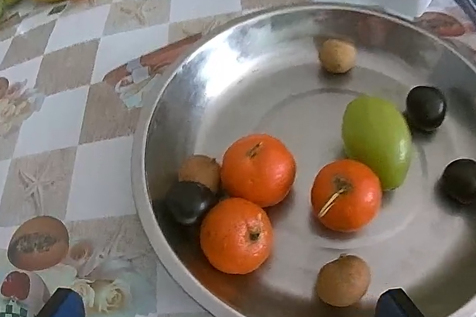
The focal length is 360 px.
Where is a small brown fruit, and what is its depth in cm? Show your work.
Position in the image: (344, 278)
Edge pixels: (334, 306), (352, 254)
Span in the image = √((352 − 334)² + (306 − 254)²) = 55 px
Physical span ≈ 2.6 cm
Distance from the camera = focal length × physical span / span in the image = 360 × 2.6 / 55 = 17.0 cm
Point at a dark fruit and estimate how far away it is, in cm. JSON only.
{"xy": [425, 104], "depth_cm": 19.6}
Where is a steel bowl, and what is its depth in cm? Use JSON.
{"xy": [256, 75], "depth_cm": 24.5}
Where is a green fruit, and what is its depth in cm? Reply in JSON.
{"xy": [376, 138], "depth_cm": 17.6}
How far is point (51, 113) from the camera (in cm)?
26.8
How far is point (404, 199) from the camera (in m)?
0.191
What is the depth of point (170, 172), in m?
0.204
